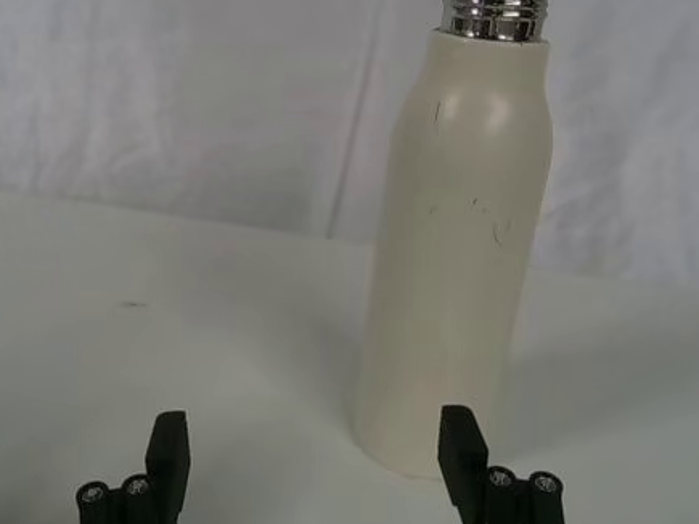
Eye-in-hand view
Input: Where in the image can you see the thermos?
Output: (x=453, y=246)
